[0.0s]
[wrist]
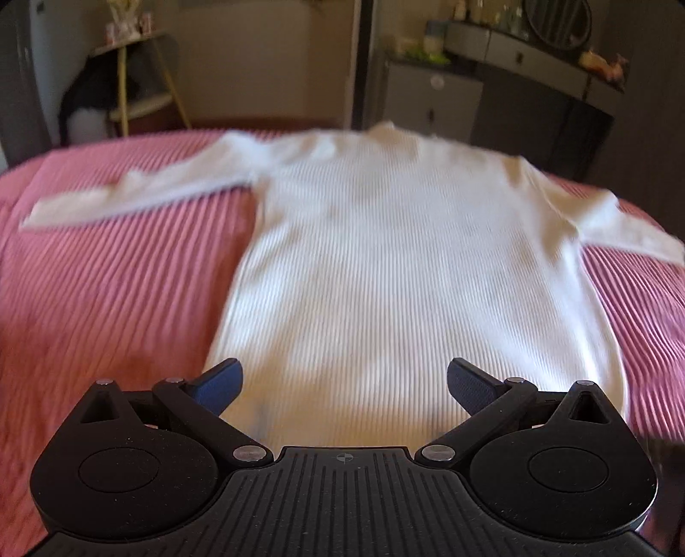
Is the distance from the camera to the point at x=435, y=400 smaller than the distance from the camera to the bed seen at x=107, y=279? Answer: Yes
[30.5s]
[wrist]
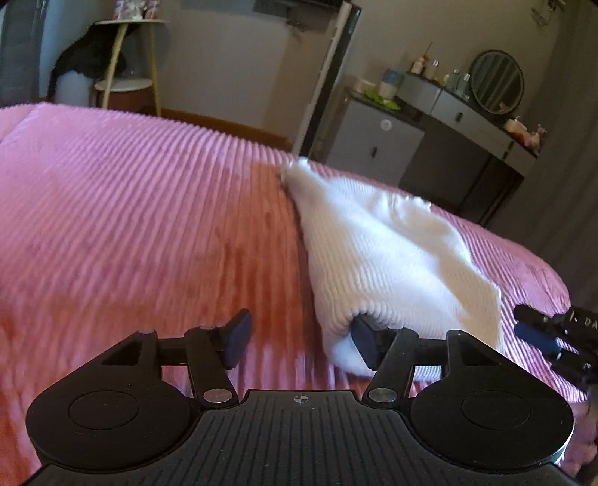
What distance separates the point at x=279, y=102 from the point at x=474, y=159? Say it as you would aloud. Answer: One hundred thirty-one centimetres
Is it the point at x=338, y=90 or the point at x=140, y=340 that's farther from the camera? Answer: The point at x=338, y=90
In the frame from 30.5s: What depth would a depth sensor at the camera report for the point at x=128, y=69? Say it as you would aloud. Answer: One hundred twenty-eight centimetres
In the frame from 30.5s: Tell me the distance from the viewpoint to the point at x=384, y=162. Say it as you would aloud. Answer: One hundred twenty-four centimetres
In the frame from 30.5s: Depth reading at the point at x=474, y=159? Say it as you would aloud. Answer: One hundred fifty-two centimetres
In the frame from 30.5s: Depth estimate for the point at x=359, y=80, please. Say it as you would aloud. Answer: One hundred twenty-four centimetres
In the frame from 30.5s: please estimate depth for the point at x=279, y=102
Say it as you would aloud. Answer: One hundred forty-nine centimetres
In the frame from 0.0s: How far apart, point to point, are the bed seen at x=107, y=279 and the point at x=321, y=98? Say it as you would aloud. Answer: One hundred fifty-three centimetres
